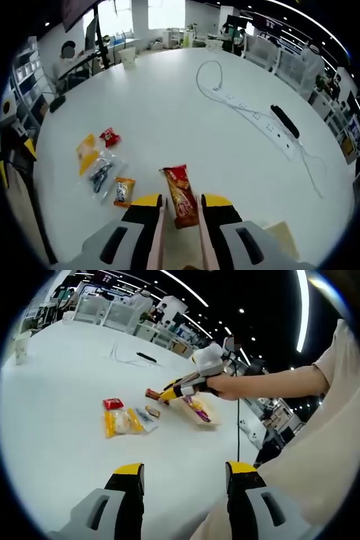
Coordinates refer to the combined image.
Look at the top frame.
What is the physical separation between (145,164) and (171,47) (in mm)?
4748

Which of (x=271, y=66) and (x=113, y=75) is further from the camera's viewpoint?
(x=271, y=66)

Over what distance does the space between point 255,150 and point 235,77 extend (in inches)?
11.98

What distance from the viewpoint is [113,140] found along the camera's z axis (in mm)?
177

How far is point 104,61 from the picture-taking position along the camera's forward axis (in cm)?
55.6

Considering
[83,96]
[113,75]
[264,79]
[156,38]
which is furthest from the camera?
[156,38]

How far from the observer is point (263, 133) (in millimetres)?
208

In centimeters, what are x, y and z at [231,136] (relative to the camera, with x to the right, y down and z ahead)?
(8.7, -0.5, 20.0)

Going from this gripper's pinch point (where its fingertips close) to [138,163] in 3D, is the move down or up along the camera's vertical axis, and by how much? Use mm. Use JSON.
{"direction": "up", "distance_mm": 20}

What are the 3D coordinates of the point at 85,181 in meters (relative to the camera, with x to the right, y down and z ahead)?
(-0.145, 0.064, 0.128)

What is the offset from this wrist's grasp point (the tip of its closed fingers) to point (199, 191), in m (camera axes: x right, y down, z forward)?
(0.012, 0.013, 0.017)

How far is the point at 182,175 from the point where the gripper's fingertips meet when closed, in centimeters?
2.4

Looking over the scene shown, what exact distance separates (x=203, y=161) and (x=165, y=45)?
189.57 inches

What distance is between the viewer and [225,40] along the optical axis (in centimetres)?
250.2

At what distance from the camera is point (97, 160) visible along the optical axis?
0.147 meters

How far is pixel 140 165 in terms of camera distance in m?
0.164

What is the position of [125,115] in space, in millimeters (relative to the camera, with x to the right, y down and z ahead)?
(-116, -49, 225)

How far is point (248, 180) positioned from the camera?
15.3 cm

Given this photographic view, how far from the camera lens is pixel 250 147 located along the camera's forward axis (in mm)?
188

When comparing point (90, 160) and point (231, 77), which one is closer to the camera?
point (90, 160)

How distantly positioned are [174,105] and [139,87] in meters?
0.129

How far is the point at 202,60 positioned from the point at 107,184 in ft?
1.851

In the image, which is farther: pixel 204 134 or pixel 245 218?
pixel 204 134

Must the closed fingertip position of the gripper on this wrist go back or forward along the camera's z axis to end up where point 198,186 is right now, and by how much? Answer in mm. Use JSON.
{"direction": "forward", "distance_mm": 22}

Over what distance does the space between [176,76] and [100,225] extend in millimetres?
397

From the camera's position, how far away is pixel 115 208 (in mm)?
124

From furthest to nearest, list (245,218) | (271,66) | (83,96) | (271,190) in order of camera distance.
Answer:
(271,66) → (83,96) → (271,190) → (245,218)
